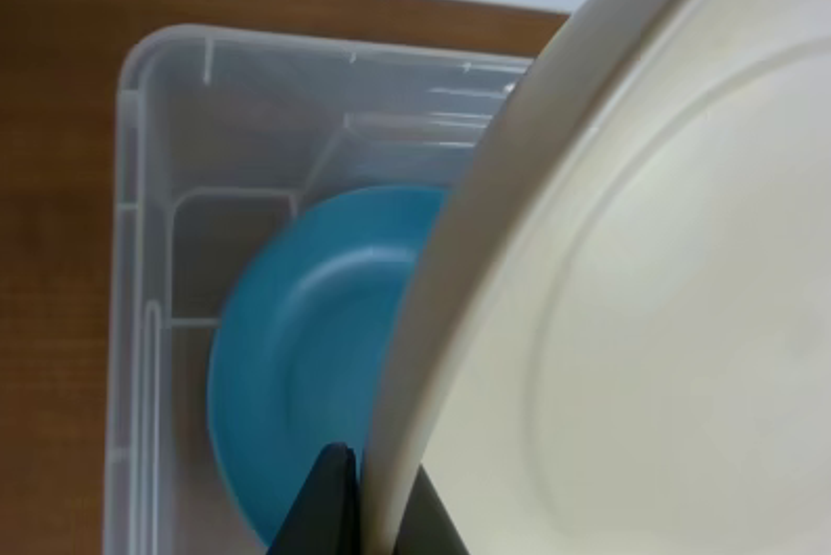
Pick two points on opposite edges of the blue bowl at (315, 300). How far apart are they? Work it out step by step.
Physical size ~ 16.3 cm
Opposite edges: (247, 519), (354, 190)
Size in the image = sqrt((354 - 247)**2 + (519 - 190)**2) = 346 px
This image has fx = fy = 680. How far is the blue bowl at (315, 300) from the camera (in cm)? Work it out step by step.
Distance from the camera = focal length * physical size / size in the image = 680 * 16.3 / 346 = 32.0 cm
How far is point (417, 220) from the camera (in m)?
0.361
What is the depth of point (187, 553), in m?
0.327
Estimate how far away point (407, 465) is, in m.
0.074
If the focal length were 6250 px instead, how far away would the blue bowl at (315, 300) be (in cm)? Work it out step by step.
Distance from the camera = focal length * physical size / size in the image = 6250 * 16.3 / 346 = 294.4 cm
